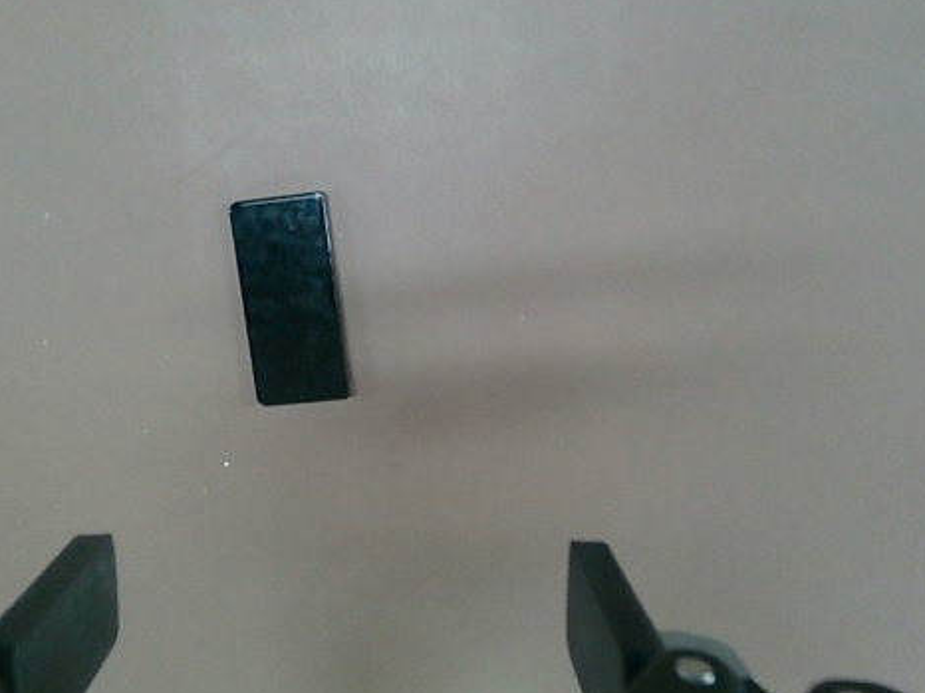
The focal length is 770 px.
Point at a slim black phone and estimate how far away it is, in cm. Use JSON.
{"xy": [282, 237], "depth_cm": 57.3}
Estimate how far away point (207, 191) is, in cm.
57.7
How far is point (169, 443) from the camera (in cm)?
61.1
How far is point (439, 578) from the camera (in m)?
0.617
